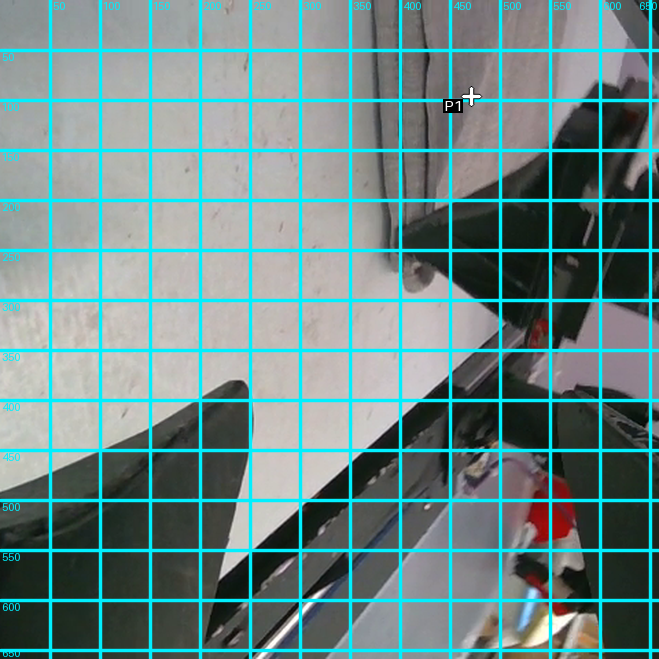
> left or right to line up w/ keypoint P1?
Right.
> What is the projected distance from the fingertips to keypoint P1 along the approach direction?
24.5 cm.
